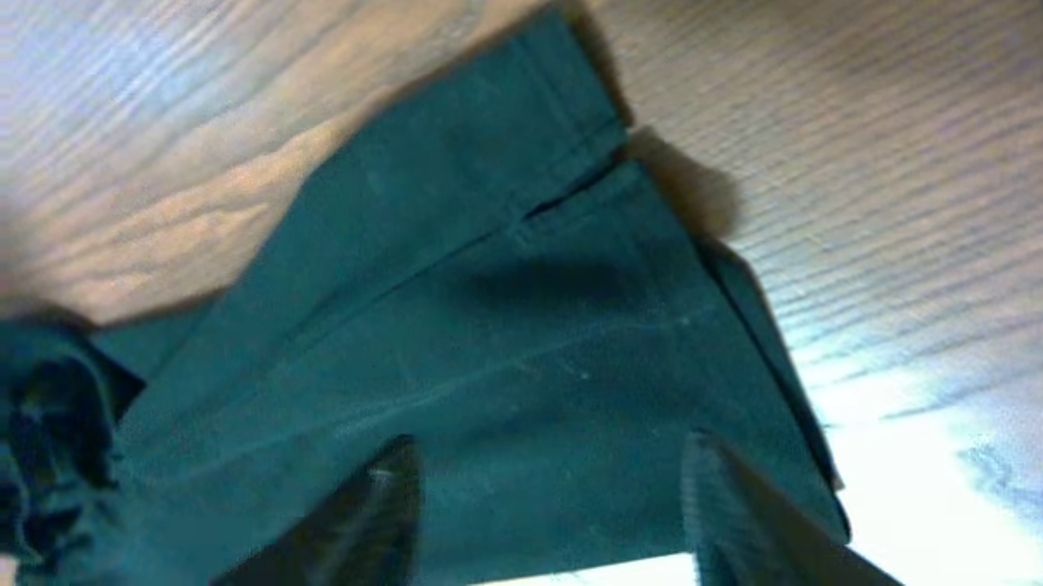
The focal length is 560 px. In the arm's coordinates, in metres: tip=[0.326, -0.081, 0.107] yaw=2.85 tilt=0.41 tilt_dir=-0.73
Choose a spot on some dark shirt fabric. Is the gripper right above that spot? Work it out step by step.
Dark shirt fabric: pixel (481, 306)
Where the gripper would land: (665, 299)
Error right in the image ≈ -0.070 m
Error up in the image ≈ -0.012 m
Image right, in the arm's axes = (cos(yaw), sin(yaw)) = (cos(2.85), sin(2.85)) = (-0.958, 0.287)
Image up, in the arm's axes = (-sin(yaw), cos(yaw)) = (-0.287, -0.958)
Move = error right × image right + error up × image up = -0.070 × (-0.958, 0.287) + (-0.012) × (-0.287, -0.958) = (0.071, -0.009) m
Target = tip + move = (0.326, -0.081) + (0.071, -0.009) = (0.397, -0.090) m
Distance to move = √(0.071² + (-0.009)²) = 0.072 m
Lined up (within 0.02 m)? 0.072 ≥ 0.02, so no
